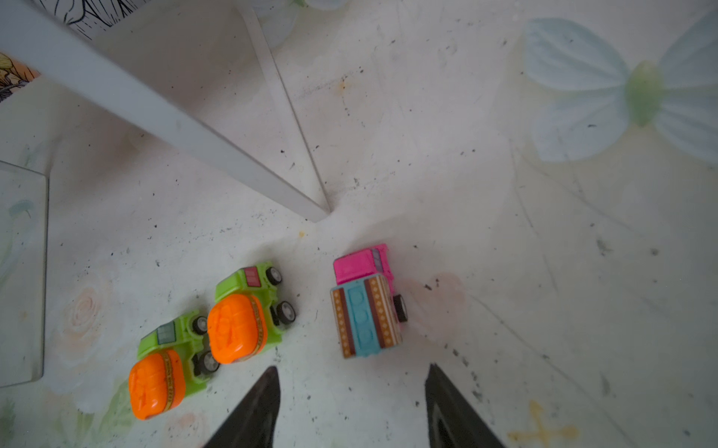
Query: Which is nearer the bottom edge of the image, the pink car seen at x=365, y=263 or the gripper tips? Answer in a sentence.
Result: The gripper tips are closer to the bottom edge than the pink car seen at x=365, y=263.
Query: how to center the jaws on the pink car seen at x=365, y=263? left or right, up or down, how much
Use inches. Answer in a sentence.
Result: Lining the jaws up with the pink car seen at x=365, y=263 requires a translation of 0.3 inches to the right and 1.0 inches up.
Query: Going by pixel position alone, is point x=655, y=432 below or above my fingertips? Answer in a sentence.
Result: Point x=655, y=432 appears below the fingertips in the photo.
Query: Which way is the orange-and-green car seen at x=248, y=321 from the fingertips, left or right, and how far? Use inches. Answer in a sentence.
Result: The lateral offset of the orange-and-green car seen at x=248, y=321 from the gripper fingertips is 1.9 inches to the left.
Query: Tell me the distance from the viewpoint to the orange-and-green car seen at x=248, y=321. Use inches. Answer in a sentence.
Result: Looking through the camera, the orange-and-green car seen at x=248, y=321 is about 4.8 inches away.
